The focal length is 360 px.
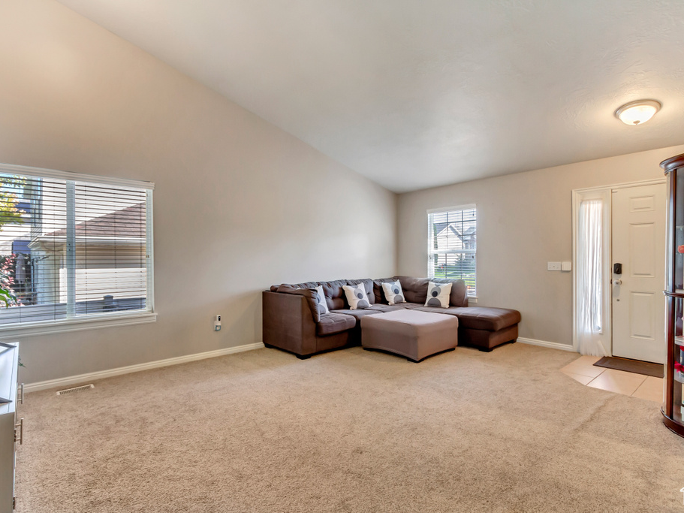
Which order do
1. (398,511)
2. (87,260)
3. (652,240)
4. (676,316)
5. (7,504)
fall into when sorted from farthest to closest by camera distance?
(652,240) → (87,260) → (676,316) → (398,511) → (7,504)

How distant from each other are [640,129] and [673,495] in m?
3.37

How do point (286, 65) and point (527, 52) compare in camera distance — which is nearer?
point (527, 52)

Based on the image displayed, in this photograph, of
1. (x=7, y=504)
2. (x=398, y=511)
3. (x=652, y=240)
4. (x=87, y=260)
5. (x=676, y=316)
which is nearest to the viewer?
(x=7, y=504)

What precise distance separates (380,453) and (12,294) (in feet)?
10.9

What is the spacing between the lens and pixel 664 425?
8.35 ft

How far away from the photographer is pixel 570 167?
4.62m

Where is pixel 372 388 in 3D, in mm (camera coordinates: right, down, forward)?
(265, 1161, 3186)

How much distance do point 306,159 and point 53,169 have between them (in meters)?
2.96

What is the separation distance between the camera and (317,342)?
4.27 m

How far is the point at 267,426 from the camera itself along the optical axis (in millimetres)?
2476

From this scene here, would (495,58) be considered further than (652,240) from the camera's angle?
No

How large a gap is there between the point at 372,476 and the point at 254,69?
370 cm

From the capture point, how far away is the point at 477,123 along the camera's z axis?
13.0 feet

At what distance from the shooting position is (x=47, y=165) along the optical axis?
3209 millimetres

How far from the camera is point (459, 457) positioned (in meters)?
2.11

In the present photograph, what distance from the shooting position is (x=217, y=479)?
1872 millimetres

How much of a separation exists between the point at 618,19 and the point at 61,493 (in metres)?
4.25

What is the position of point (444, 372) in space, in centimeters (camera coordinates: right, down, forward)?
(102, 116, 365)

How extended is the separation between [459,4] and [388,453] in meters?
2.96

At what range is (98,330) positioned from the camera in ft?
11.4

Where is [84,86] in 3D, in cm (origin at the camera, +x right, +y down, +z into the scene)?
(-246, -162, 335)

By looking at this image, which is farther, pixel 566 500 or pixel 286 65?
pixel 286 65
